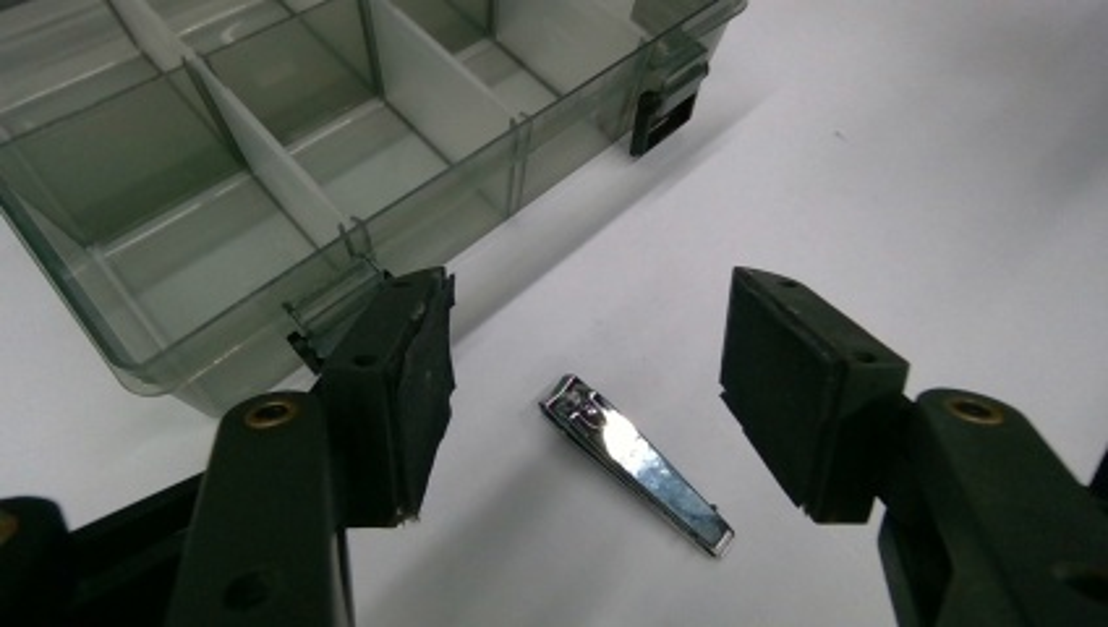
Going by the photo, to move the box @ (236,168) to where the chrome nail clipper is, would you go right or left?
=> right
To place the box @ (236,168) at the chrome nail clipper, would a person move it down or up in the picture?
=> down
